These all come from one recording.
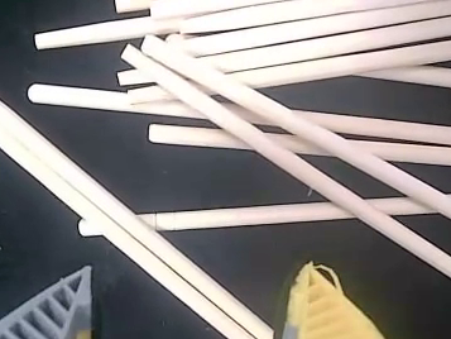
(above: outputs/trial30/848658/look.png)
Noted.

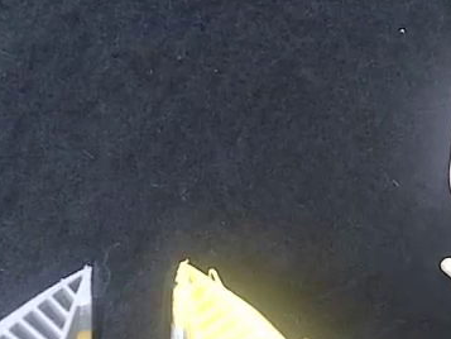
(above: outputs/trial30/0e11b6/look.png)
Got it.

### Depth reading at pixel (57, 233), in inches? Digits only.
7.2

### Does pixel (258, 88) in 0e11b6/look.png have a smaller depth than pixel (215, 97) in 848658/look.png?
No

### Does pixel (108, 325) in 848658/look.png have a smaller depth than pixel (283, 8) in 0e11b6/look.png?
Yes

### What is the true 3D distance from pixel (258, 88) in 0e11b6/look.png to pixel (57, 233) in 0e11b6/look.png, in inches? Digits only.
3.4

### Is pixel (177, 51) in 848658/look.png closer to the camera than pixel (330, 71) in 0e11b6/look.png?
Yes

